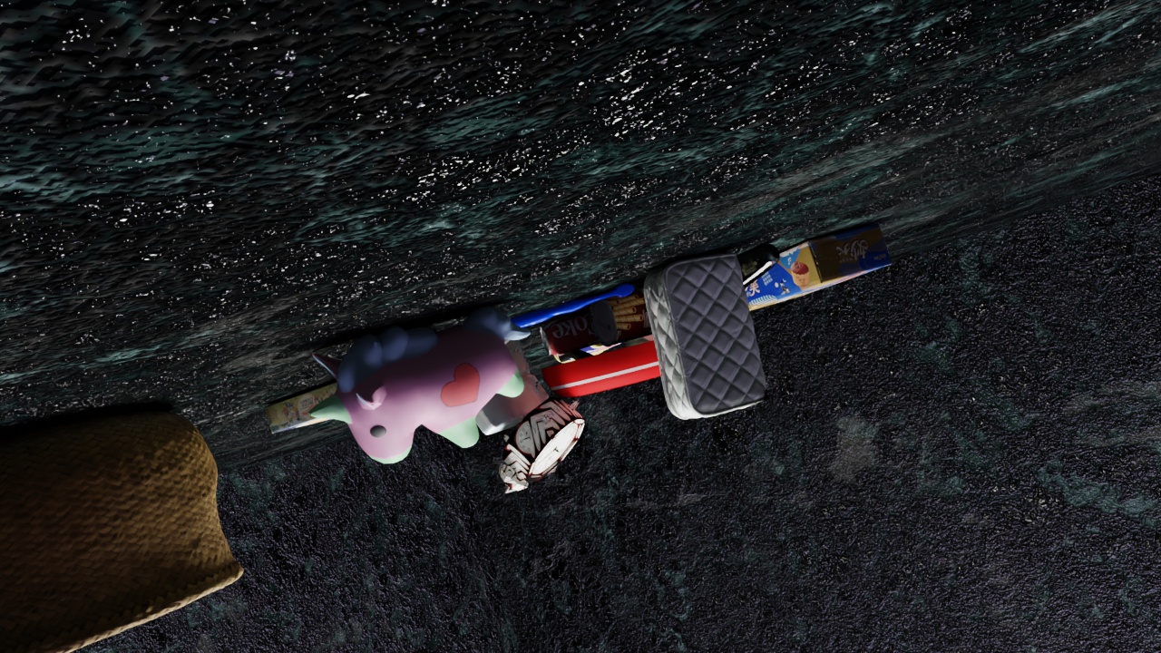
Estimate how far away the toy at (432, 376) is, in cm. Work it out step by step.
Edge pixels: (310, 413), (518, 369)
Physical span ≈ 21.6 cm
Apparent span = sqrt((518 - 310)^2 + (413 - 369)^2) = 213 px
Focal length ≈ 830 px
Depth = focal length * physical span / apparent span = 830 * 21.6 / 213 = 84.2 cm
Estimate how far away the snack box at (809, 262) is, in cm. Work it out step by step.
Edge pixels: (745, 289), (884, 240)
Physical span ≈ 23.5 cm
Apparent span = sqrt((884 - 745)^2 + (289 - 240)^2) = 147 px
Depth = focal length * physical span / apparent span = 830 * 23.5 / 147 = 132.7 cm
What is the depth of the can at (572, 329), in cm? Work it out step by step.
Edge pixels: (541, 338), (592, 319)
Physical span ≈ 7.9 cm
Apparent span = sqrt((592 - 541)^2 + (338 - 319)^2) = 54 px
Depth = focal length * physical span / apparent span = 830 * 7.9 / 54 = 121.4 cm
